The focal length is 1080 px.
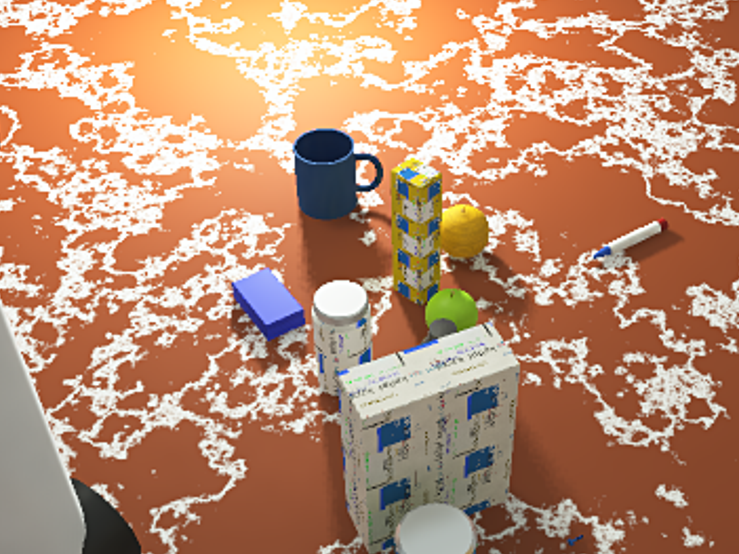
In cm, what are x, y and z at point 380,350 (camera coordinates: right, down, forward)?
(1.4, 8.8, 129.7)

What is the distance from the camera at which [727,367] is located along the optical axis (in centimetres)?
125.6

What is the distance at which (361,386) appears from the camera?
97.7 cm

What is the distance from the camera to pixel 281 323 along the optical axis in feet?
4.290

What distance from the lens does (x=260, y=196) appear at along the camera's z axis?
151.7cm

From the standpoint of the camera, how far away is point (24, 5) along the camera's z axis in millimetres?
1917

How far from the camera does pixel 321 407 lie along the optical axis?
1.237 meters

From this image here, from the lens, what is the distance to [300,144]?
4.803 ft

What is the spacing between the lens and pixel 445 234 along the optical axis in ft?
4.515

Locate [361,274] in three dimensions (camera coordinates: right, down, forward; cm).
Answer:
(-1.0, -0.3, 139.5)

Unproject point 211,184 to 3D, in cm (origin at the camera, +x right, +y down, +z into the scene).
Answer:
(-21.8, -13.0, 154.0)

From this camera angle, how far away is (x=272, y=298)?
1330 millimetres
